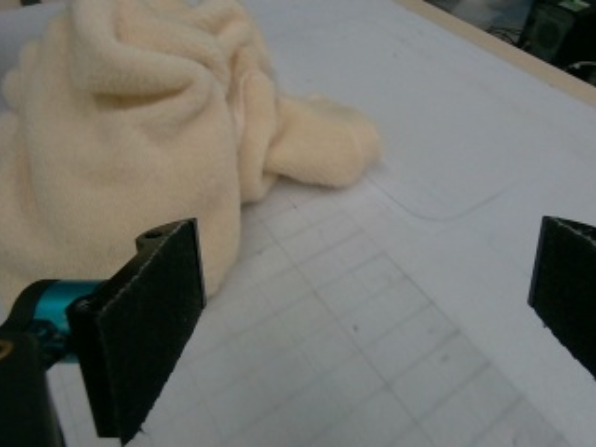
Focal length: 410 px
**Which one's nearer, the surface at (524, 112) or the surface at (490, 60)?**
In this photo, of the surface at (524, 112) and the surface at (490, 60), the one closer to the camera is the surface at (524, 112).

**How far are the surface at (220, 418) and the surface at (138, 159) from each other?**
The surface at (220, 418) and the surface at (138, 159) are 12 centimeters apart.

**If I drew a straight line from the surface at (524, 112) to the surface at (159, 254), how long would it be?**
Measured point to point, the surface at (524, 112) and the surface at (159, 254) are 34 centimeters apart.

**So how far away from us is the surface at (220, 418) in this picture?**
Relative to the camera, the surface at (220, 418) sits at a depth of 17 centimeters.

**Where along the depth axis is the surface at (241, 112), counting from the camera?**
The camera is separated from the surface at (241, 112) by 24 centimeters.

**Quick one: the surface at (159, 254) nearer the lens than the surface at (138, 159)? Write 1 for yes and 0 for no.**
1

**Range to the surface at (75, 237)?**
The z-distance from the camera to the surface at (75, 237) is 18 centimeters.

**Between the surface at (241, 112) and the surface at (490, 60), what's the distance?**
distance from the surface at (241, 112) to the surface at (490, 60) is roughly 29 centimeters

